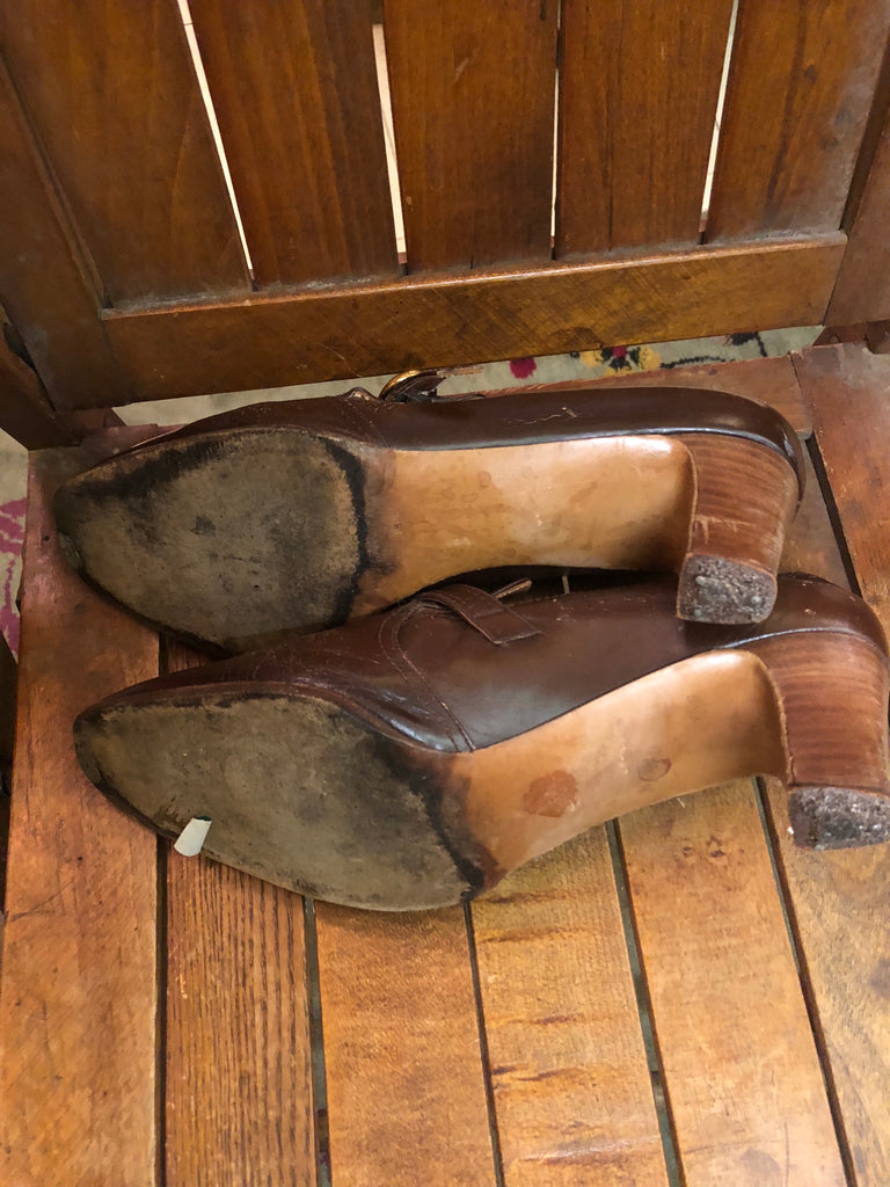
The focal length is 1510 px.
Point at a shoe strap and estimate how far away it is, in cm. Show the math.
Location: (483, 612)
Opposite edges: (429, 590), (539, 634)
Size in pixels = sqrt((539 - 429)**2 + (634 - 590)**2) = 118 px
True size ~ 3.9 cm
Depth = focal length * true size / size in pixels = 1510 * 3.9 / 118 = 49.9 cm
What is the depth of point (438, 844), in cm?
47.6
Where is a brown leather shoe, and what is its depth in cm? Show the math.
Location: (435, 507)
Opposite edges: (60, 531), (802, 478)
Size in pixels = sqrt((802 - 60)**2 + (531 - 478)**2) = 744 px
True size ~ 24.6 cm
Depth = focal length * true size / size in pixels = 1510 * 24.6 / 744 = 49.9 cm
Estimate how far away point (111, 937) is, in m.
0.502
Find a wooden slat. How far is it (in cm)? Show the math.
Location: (471, 318)
Opposite edges: (119, 359), (832, 277)
Size in pixels = sqrt((832 - 119)**2 + (359 - 277)**2) = 718 px
True size ~ 25.9 cm
Depth = focal length * true size / size in pixels = 1510 * 25.9 / 718 = 54.5 cm
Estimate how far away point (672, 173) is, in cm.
51.4
